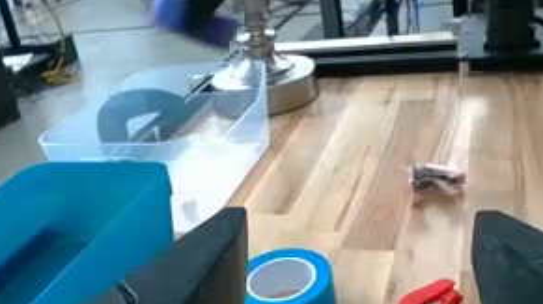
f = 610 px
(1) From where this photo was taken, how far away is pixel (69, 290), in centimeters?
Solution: 33.6 centimeters, roughly.
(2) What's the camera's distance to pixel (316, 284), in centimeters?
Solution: I'd say 36.4 centimeters.
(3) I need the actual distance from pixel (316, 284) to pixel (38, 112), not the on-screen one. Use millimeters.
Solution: I get 3872 millimeters.
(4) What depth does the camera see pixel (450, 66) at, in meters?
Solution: Estimated at 0.756 meters.
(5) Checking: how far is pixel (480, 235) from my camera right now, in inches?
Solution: Close to 4.0 inches.
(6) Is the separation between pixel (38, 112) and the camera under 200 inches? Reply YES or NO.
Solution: YES.
